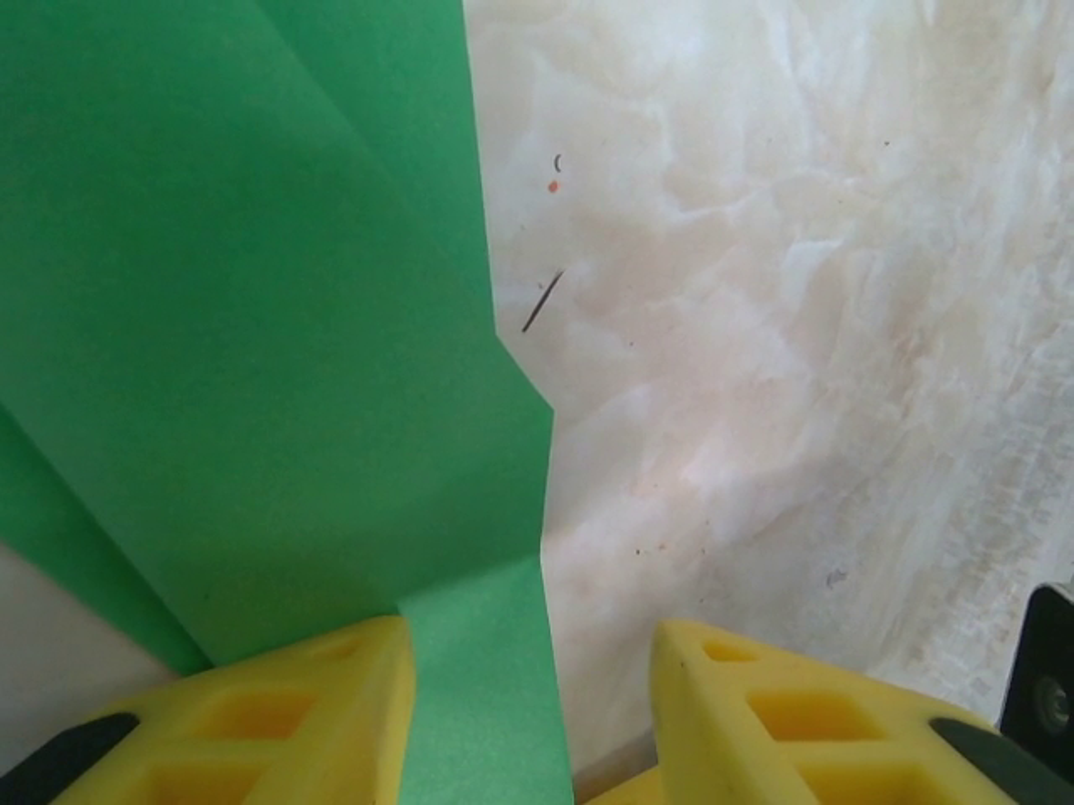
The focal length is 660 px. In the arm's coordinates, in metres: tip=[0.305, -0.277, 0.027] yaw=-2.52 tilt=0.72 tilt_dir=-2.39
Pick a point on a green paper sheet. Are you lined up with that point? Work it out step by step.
Green paper sheet: at (255, 364)
Going straight down, the gripper lands at: (490, 616)
Offset right in the picture ≈ -0.028 m
Offset up in the picture ≈ 0.046 m
Picture right, in the arm's axes = (cos(yaw), sin(yaw)) = (cos(-2.52), sin(-2.52)) = (-0.813, -0.582)
Picture up, in the arm's axes = (-sin(yaw), cos(yaw)) = (0.582, -0.813)
Move = offset right × picture right + offset up × picture up = -0.028 × (-0.813, -0.582) + 0.046 × (0.582, -0.813) = (0.050, -0.021) m
Target = tip + move = (0.305, -0.277) + (0.050, -0.021) = (0.355, -0.298) m
Length of the move = √(0.050² + (-0.021)²) = 0.054 m
Lined up (within 0.02 m)? 0.054 ≥ 0.02, so no
